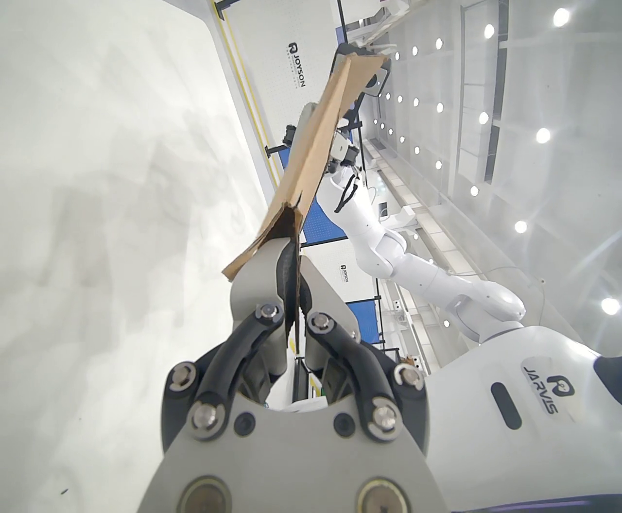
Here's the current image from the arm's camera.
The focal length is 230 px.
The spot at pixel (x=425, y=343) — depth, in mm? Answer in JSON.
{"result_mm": 4933}
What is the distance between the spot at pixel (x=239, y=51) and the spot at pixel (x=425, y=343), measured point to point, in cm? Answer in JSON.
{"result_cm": 585.2}
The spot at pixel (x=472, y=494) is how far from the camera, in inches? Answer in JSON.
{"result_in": 12.2}
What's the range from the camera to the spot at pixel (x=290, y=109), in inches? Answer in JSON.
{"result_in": 105.3}
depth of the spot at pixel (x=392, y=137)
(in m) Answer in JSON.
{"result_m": 6.180}
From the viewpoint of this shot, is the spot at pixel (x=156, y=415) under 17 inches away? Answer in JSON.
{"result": true}
